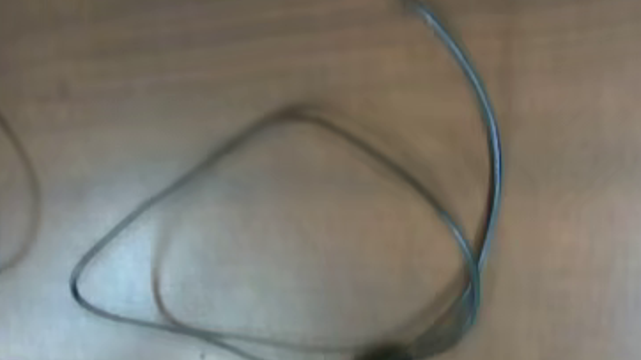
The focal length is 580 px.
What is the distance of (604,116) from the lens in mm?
212

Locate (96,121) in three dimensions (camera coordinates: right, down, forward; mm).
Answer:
(-121, -31, 309)

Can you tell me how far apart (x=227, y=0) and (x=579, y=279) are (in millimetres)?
191

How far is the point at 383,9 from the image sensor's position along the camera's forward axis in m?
0.230

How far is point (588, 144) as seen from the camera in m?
0.217

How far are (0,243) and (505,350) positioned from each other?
0.323 metres

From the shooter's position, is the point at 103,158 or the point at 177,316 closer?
the point at 103,158

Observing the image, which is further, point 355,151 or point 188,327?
point 188,327

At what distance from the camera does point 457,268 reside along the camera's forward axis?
256 millimetres

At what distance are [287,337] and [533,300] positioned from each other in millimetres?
131

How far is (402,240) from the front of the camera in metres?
0.262

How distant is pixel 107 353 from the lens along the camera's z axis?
37.7cm

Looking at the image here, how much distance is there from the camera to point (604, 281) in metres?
0.233

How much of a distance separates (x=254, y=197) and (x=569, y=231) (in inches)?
5.69

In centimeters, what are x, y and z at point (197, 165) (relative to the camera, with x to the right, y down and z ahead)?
(-6.3, -0.7, 29.3)

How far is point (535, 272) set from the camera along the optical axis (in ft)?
0.796

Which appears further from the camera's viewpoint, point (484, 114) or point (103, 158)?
point (103, 158)

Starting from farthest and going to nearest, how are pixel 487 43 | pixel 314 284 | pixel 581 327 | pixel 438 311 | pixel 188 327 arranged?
pixel 188 327 > pixel 314 284 > pixel 438 311 > pixel 581 327 > pixel 487 43

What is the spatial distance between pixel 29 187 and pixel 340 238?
0.204 metres

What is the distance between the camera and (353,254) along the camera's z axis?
275 mm

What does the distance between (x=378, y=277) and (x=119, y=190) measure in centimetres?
15.3

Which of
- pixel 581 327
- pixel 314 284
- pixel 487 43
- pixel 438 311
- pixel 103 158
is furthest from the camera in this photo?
pixel 103 158

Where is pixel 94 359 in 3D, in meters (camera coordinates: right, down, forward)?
(-0.153, 0.121, 0.385)
